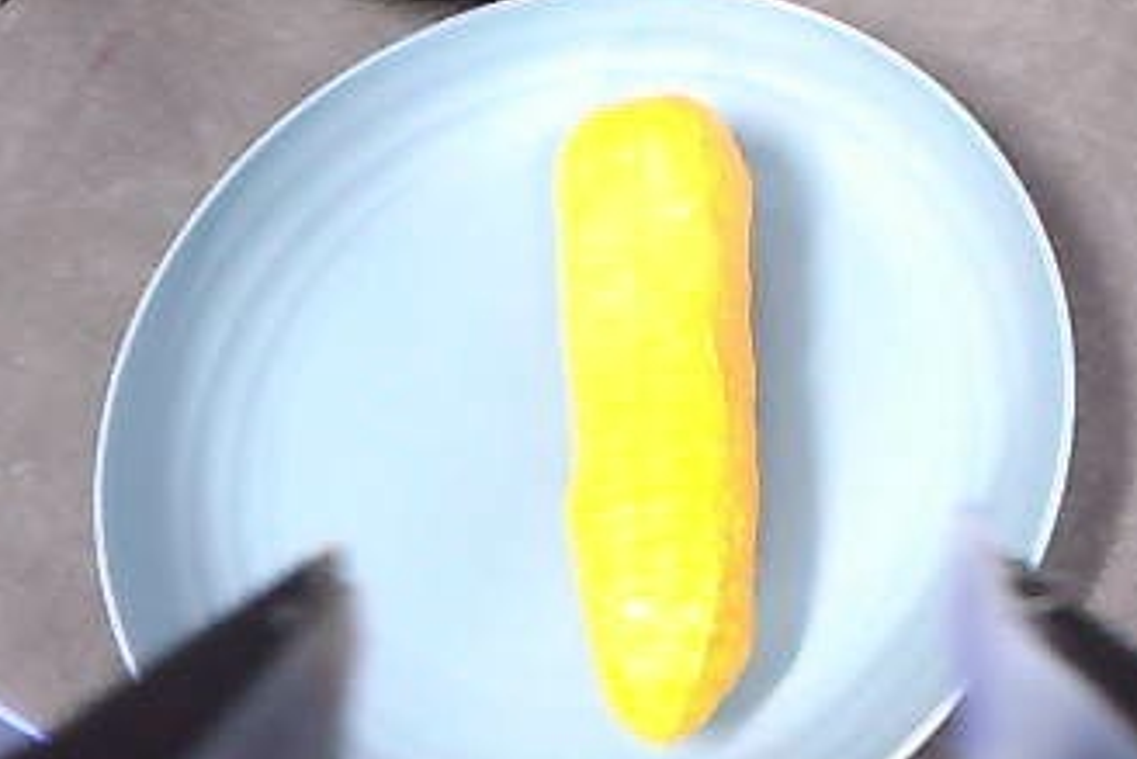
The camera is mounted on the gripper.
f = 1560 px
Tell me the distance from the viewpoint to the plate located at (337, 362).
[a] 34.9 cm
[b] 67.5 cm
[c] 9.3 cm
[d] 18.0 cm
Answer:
a
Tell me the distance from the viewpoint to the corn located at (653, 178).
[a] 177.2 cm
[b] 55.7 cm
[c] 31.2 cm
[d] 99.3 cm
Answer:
c
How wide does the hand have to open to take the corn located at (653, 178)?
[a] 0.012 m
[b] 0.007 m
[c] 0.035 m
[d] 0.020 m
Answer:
c
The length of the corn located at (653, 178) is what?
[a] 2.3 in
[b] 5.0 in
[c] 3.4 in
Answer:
b
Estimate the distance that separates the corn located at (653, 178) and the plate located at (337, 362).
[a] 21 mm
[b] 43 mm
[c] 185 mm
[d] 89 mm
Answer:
d
